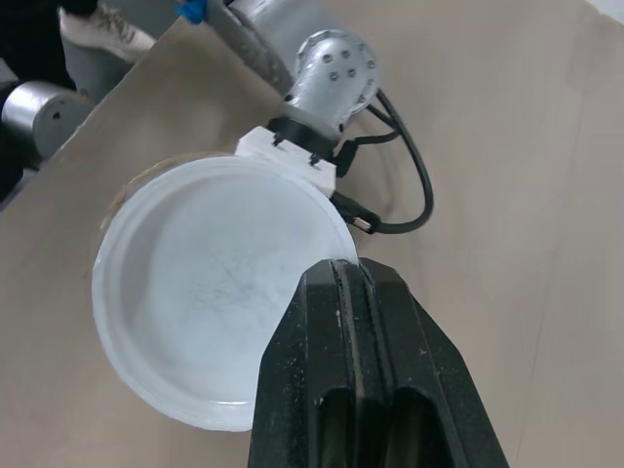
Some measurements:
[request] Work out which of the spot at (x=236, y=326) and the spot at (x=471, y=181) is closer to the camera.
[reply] spot at (x=236, y=326)
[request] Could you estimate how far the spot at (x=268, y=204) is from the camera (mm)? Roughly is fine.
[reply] 106
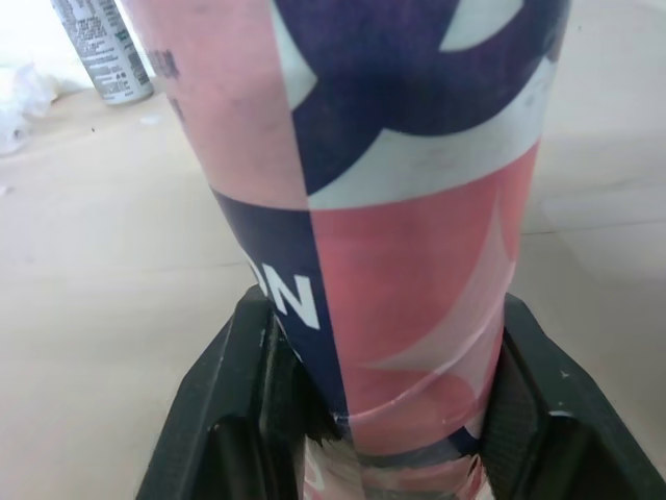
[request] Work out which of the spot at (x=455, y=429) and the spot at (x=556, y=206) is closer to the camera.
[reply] spot at (x=455, y=429)
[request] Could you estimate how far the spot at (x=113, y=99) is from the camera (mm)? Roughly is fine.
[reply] 401
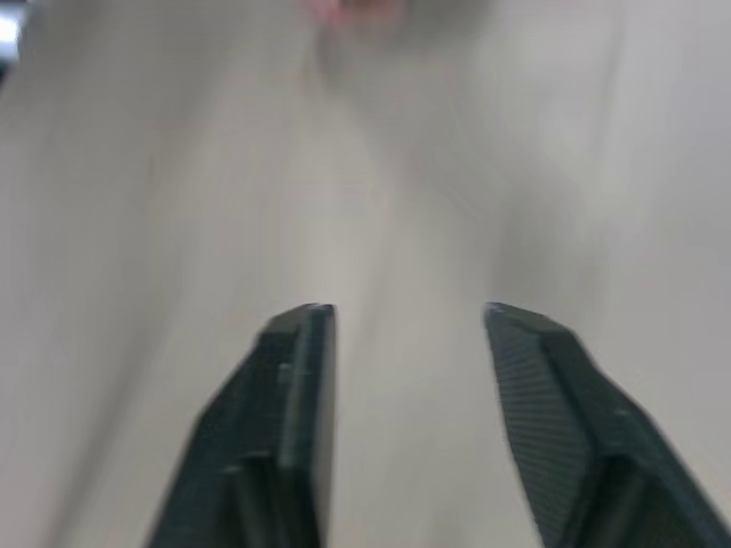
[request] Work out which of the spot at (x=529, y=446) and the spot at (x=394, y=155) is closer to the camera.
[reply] spot at (x=529, y=446)
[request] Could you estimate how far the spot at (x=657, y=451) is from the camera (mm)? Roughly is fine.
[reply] 61
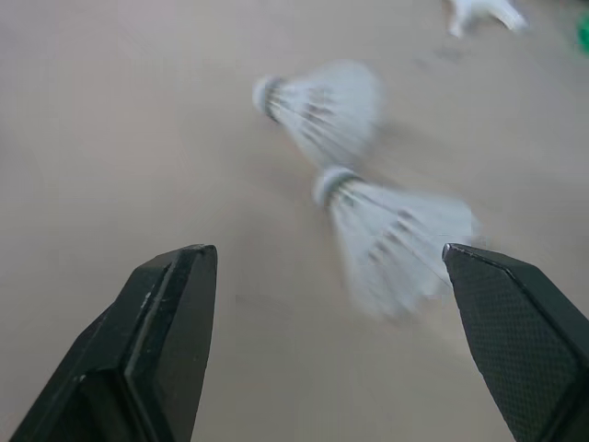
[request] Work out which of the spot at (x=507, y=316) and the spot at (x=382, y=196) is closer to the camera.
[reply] spot at (x=507, y=316)
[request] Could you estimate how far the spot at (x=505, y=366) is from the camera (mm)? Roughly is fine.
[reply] 73
